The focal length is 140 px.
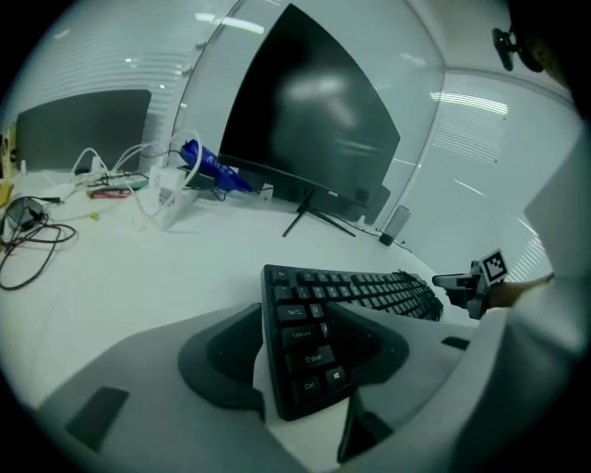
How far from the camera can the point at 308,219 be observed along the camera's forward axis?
457 mm

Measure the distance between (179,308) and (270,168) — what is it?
25.1 centimetres

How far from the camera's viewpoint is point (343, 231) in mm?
501

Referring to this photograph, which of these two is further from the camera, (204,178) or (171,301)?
(204,178)

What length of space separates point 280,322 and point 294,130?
0.301 meters

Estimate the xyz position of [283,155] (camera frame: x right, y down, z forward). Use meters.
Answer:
(-0.022, -0.157, 0.248)

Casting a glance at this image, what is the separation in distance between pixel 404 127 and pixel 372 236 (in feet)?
2.148

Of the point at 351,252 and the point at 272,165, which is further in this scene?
the point at 351,252

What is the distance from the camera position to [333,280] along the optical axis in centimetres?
13.8

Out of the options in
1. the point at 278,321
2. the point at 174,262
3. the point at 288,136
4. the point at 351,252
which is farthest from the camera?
the point at 351,252

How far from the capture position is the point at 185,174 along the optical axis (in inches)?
6.60

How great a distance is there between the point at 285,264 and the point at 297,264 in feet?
0.077

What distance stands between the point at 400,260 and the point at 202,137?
849 mm

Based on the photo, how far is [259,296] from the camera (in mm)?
157

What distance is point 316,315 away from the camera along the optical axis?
0.106 meters

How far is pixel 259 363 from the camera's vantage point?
0.094 metres

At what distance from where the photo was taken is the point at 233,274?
0.547ft

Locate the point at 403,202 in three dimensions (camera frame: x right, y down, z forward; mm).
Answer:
(772, -242, 840)

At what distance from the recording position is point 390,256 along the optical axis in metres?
0.498

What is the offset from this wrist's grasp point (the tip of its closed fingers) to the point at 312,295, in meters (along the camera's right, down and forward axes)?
(0.008, 0.000, 0.010)

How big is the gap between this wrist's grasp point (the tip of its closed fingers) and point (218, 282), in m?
0.106

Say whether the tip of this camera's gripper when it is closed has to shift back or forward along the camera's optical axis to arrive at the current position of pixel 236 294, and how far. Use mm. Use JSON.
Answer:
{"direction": "forward", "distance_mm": 36}

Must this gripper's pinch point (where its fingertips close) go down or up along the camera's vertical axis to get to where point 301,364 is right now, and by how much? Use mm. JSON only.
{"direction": "down", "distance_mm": 34}

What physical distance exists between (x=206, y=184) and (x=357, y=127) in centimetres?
40.8

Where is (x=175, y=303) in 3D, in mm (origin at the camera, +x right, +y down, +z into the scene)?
(-117, 66, 105)

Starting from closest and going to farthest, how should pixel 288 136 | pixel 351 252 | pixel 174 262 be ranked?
pixel 174 262
pixel 288 136
pixel 351 252
